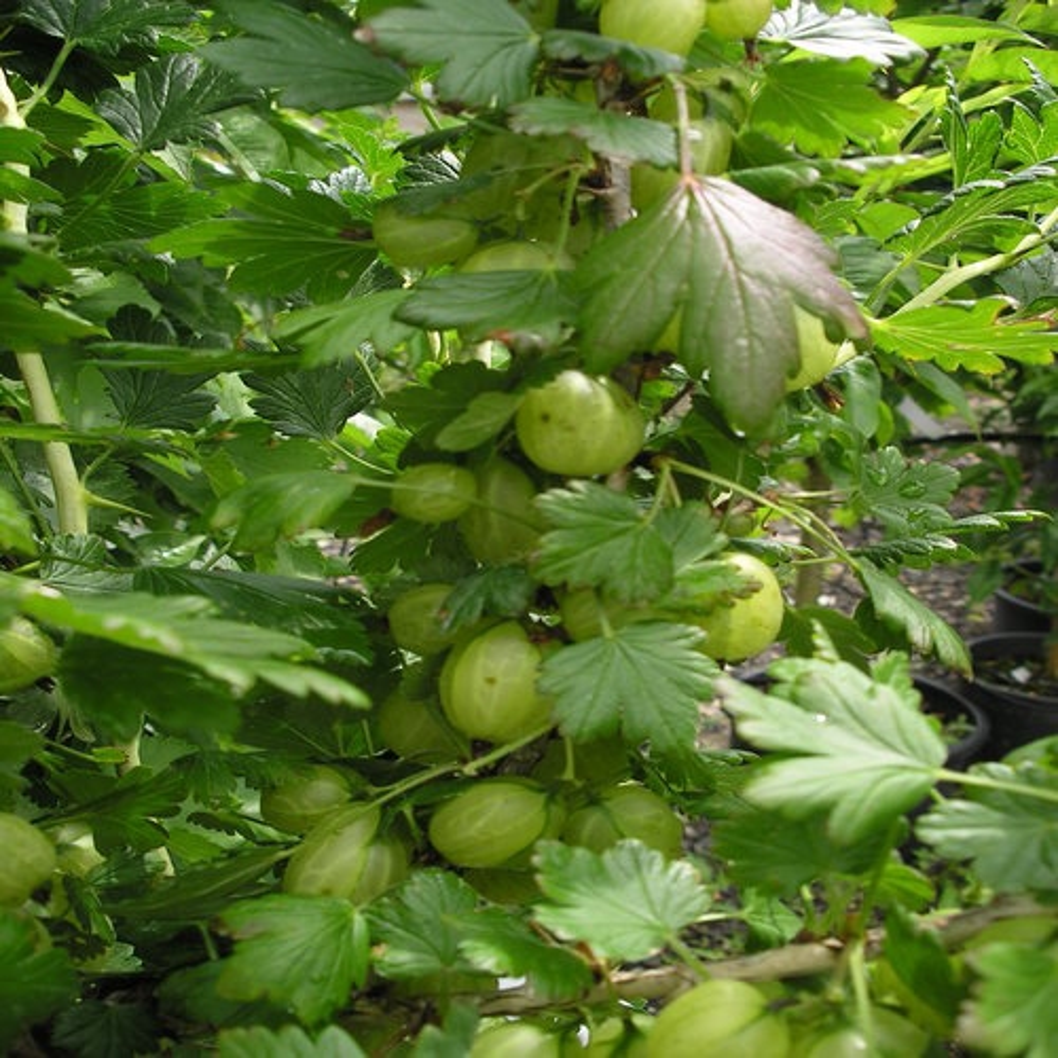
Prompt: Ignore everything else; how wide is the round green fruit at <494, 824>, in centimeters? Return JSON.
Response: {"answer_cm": 1.8}

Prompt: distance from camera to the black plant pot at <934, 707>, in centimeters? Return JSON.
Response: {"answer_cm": 129.8}

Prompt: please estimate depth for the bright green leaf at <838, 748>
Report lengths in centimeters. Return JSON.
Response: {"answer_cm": 31.0}

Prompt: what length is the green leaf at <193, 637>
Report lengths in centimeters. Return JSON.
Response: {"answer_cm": 5.8}

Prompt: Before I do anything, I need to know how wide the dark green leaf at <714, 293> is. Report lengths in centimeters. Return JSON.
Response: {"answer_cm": 5.3}

